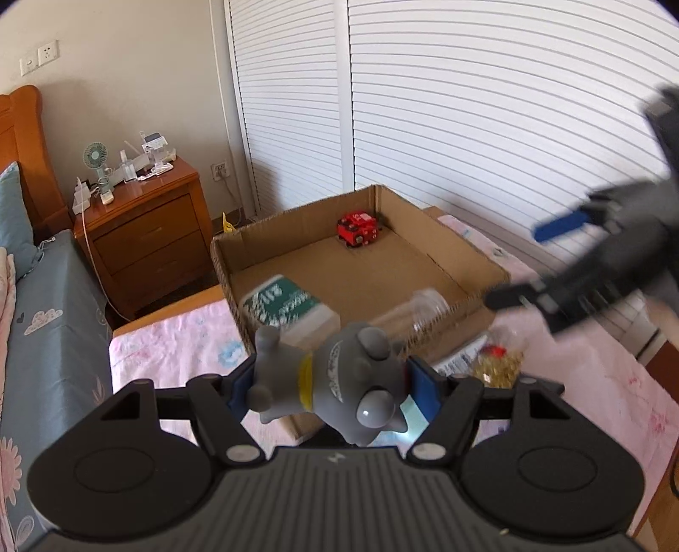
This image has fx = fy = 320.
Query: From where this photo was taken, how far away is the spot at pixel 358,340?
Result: approx. 12.2cm
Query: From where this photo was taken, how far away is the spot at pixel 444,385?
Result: approx. 10.3cm
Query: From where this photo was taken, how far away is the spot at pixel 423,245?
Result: approx. 39.8cm
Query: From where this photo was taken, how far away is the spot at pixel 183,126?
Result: approx. 114.3cm
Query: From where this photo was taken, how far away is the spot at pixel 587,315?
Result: approx. 11.2cm
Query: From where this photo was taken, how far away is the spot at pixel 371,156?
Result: approx. 72.7cm
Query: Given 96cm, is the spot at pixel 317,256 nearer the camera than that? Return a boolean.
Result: true
